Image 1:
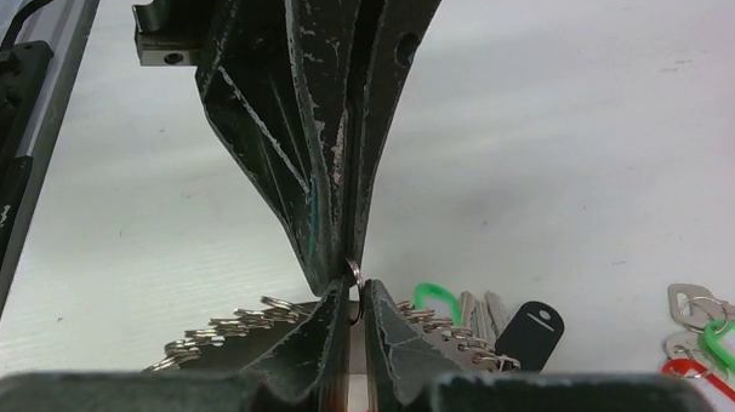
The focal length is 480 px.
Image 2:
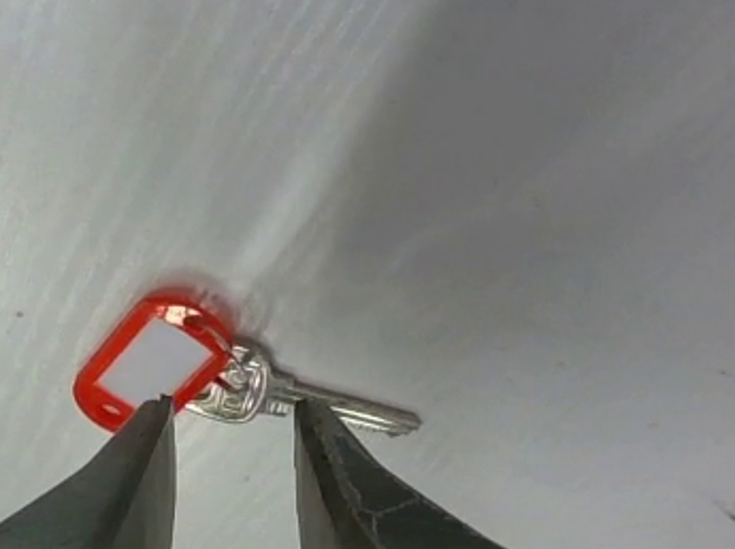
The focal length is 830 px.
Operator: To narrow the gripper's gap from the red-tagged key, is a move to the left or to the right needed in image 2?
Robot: Left
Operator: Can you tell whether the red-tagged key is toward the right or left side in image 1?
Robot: Right
